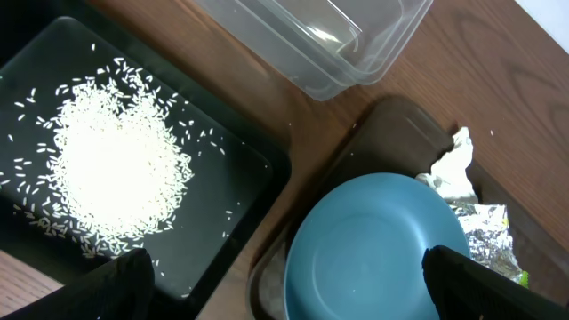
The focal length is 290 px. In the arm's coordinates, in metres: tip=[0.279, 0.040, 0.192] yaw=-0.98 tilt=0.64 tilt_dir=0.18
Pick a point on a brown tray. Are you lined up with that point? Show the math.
Brown tray: pixel (400, 142)
Where the gripper would land, going straight down: (228, 218)
Offset right in the picture: about 0.202 m
Offset up in the picture: about 0.089 m
Picture right, in the arm's axes = (cos(yaw), sin(yaw)) = (cos(-0.98), sin(-0.98)) = (0.557, -0.830)
Picture up, in the arm's axes = (-sin(yaw), cos(yaw)) = (0.830, 0.557)
Move = offset right * picture right + offset up * picture up = 0.202 * (0.557, -0.830) + 0.089 * (0.830, 0.557) = (0.186, -0.118) m
New position = tip + move = (0.279, 0.040) + (0.186, -0.118) = (0.465, -0.078) m
Distance to move = sqrt(0.186^2 + (-0.118)^2) = 0.220 m
Lined up (within 0.02 m)? 0.220 >= 0.02, so no
